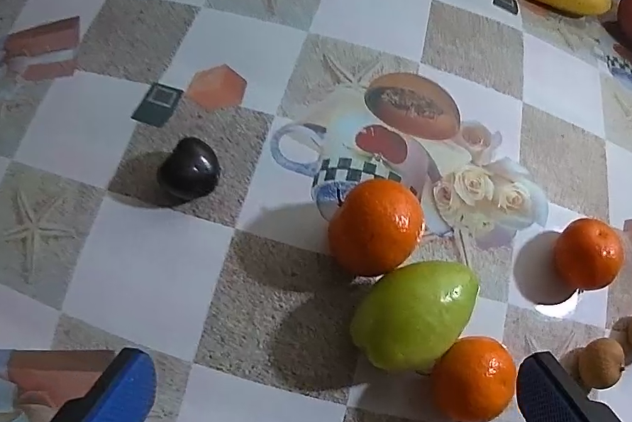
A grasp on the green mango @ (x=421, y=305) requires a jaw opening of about 0.051 m.
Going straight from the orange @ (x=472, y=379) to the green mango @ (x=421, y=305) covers 0.036 m.
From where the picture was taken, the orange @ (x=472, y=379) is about 0.152 m away.
